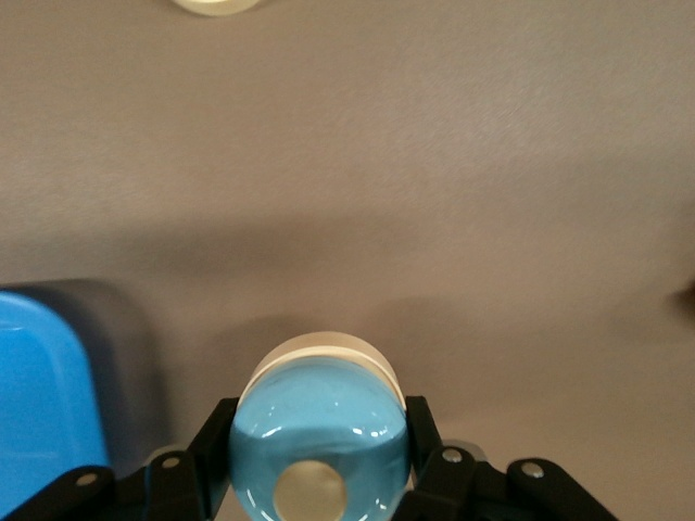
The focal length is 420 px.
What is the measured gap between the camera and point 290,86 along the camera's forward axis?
0.190m

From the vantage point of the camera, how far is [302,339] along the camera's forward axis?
15.3 centimetres

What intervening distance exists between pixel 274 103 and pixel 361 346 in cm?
11.7

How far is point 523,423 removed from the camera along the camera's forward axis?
0.712ft

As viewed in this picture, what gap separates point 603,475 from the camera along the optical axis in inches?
8.76

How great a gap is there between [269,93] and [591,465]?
0.818ft

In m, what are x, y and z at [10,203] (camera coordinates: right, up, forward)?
(-0.161, 0.028, 0.198)

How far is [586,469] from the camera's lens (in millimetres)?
222

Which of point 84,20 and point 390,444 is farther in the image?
point 84,20

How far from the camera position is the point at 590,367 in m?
0.212

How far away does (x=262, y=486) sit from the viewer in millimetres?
121

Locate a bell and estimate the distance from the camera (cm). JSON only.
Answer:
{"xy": [318, 440], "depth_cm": 11.8}

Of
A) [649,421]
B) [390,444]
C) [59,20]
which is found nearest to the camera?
[390,444]

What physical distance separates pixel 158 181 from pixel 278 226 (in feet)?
0.197

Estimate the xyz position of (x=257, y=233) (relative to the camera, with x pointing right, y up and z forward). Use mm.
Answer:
(-44, 14, 201)

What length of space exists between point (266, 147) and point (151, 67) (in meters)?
0.062

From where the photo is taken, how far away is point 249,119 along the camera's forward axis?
0.192 meters

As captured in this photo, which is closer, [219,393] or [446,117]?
[446,117]
